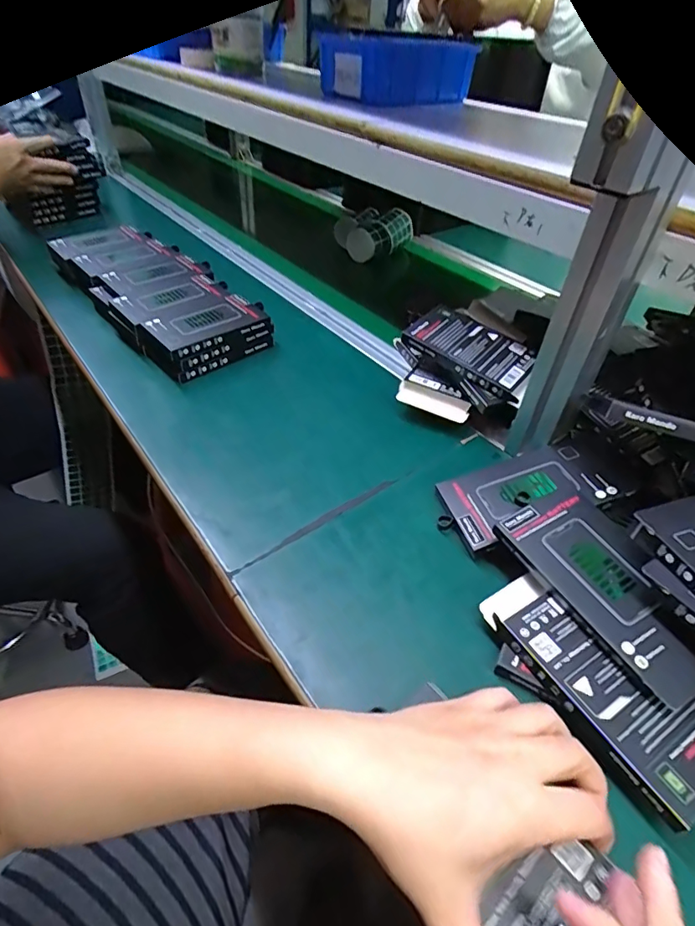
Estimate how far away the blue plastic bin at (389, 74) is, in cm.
66.7
